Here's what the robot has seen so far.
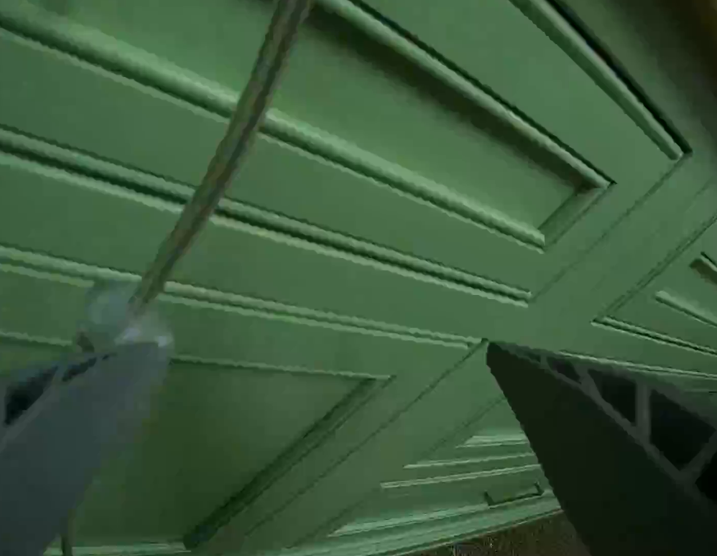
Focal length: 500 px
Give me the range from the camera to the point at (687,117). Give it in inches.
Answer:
roughly 10.0 inches
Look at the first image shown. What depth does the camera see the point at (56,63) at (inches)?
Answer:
roughly 5.0 inches
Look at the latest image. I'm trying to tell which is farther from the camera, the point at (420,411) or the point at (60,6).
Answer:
the point at (420,411)
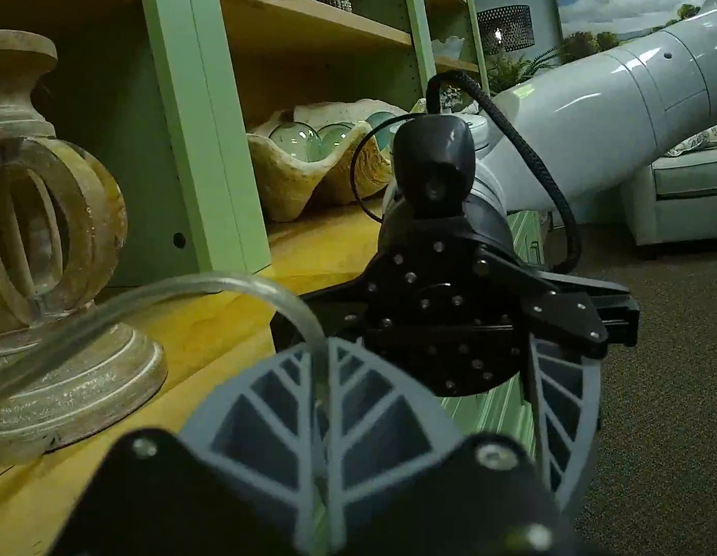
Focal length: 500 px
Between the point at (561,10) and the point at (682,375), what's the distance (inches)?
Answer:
roughly 99.6 inches
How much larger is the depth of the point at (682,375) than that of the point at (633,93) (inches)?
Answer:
roughly 48.2 inches
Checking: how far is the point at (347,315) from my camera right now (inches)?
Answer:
roughly 8.3 inches
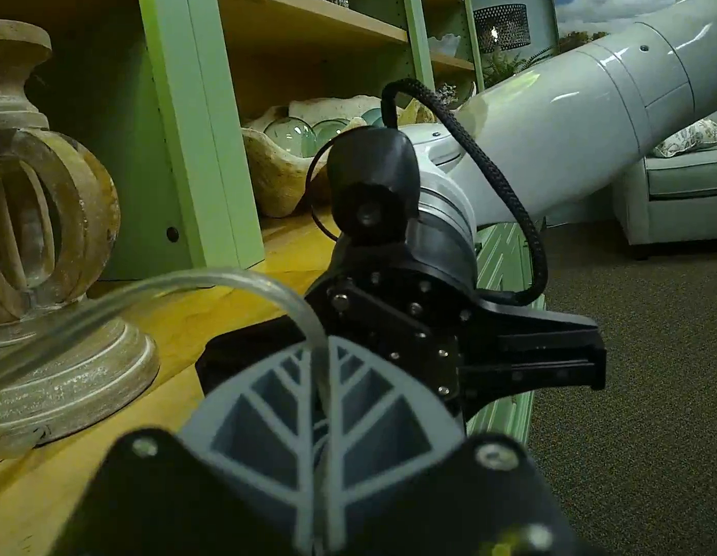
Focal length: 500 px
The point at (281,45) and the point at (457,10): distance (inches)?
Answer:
roughly 49.4 inches
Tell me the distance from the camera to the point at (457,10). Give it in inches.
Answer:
roughly 74.3 inches
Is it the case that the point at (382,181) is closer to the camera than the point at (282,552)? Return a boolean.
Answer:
false
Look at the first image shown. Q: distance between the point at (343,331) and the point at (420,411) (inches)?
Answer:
roughly 6.6 inches
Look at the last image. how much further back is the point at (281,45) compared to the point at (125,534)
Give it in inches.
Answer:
roughly 34.6 inches
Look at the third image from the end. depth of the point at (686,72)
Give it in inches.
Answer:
roughly 8.8 inches
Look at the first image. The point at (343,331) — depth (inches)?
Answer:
roughly 11.4 inches
